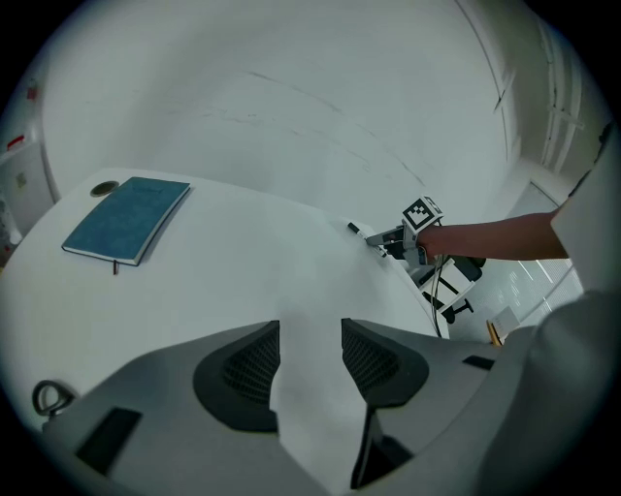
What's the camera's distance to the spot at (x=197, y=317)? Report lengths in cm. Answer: Around 11.8 centimeters.
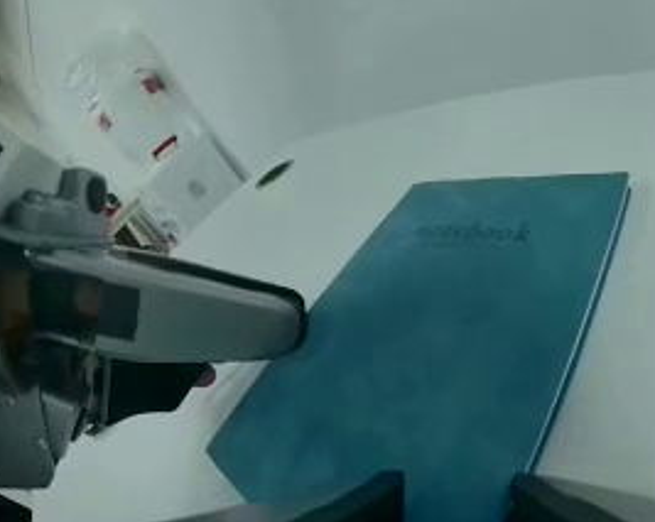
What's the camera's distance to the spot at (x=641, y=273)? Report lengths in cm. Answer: Around 11.4 centimeters.
